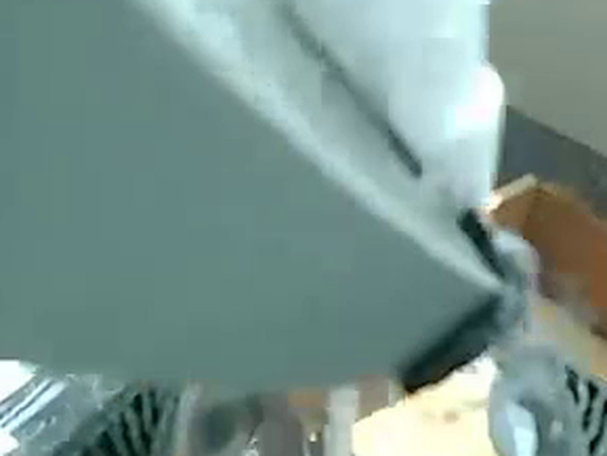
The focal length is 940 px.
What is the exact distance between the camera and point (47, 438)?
267 millimetres

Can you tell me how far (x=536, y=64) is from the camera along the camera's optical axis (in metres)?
0.47

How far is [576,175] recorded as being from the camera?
1.475 feet

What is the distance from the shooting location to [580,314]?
35.2 cm

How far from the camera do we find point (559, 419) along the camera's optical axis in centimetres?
10.1

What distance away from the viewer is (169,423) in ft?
0.34

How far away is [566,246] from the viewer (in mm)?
348

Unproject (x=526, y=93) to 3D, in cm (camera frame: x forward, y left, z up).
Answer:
(47.9, -11.5, 7.0)

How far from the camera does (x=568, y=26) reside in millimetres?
451

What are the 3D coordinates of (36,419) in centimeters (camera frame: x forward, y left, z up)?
(27.2, 7.2, -5.2)

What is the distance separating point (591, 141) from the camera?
471mm
